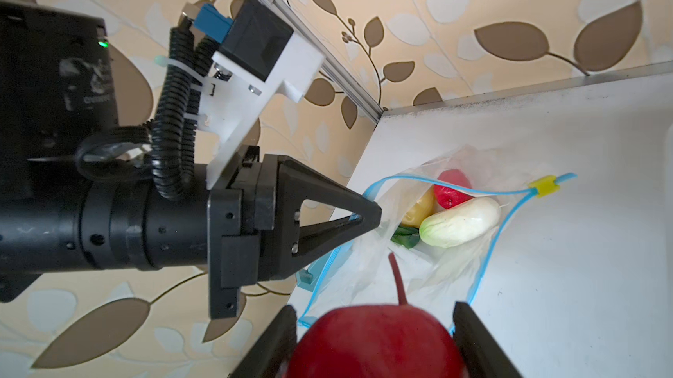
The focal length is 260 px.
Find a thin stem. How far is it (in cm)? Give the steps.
Pixel: (551, 54)
Edges: (549, 52), (589, 74)
Size in pixels = sqrt((589 - 549)^2 + (74 - 52)^2) = 46 px
True size ≈ 7.2 cm
Depth = focal length * true size / size in pixels = 260 * 7.2 / 46 = 40.7 cm
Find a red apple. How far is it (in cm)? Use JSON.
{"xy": [449, 197], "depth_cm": 39.6}
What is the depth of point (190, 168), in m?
0.140
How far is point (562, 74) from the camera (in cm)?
43.7
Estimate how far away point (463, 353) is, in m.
0.080
